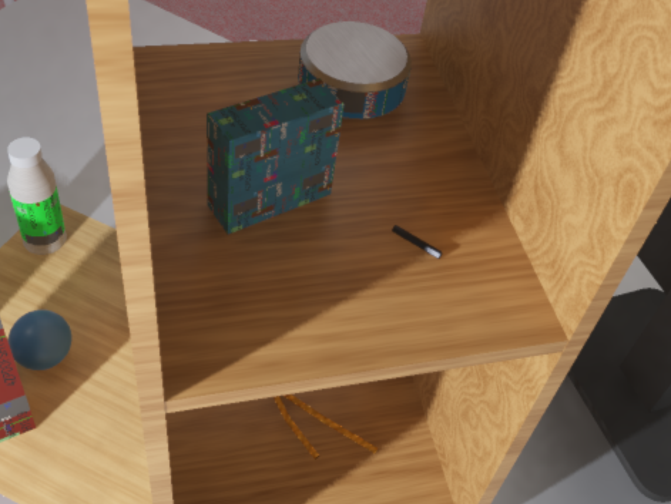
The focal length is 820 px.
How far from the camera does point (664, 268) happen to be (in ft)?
2.625

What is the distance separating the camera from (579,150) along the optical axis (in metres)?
0.463

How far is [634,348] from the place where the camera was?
2.724ft

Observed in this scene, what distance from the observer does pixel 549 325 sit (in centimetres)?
50.9

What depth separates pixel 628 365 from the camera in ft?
2.775

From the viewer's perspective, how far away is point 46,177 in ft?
2.687

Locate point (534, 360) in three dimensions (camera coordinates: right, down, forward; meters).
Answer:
(0.134, 0.073, 0.552)

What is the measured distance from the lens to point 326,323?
492mm

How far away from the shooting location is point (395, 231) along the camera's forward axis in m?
0.540

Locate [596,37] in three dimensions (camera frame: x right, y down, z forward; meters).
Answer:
(0.140, -0.115, 0.431)

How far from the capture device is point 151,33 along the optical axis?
115.4 cm

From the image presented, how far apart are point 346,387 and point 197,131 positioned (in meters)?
0.332

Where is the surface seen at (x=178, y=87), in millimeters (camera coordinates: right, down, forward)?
(-118, -124, 614)

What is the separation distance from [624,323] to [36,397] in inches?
24.04
